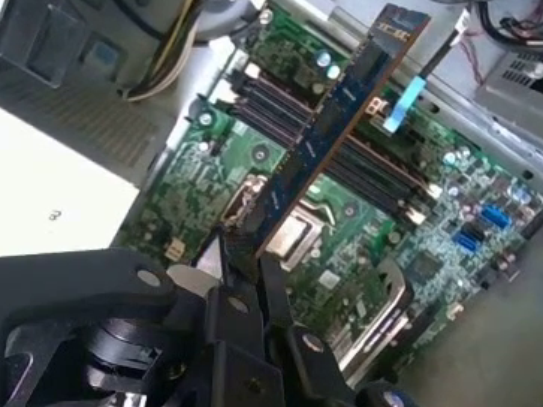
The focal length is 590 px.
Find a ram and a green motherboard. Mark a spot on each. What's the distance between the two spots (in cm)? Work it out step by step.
Ram: at (344, 105), depth ≈ 15.5 cm
Green motherboard: at (449, 234), depth ≈ 42.2 cm
Offset across the image ≈ 13.0 cm
Depth offset = 42.2 - 15.5 = 26.7 cm
Straight-line distance = sqrt(offset across the image^2 + depth offset^2) = sqrt(13.0^2 + 26.7^2) = 29.7 cm
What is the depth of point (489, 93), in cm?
37.0
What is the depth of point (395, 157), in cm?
39.2
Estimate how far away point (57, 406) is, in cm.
9.8
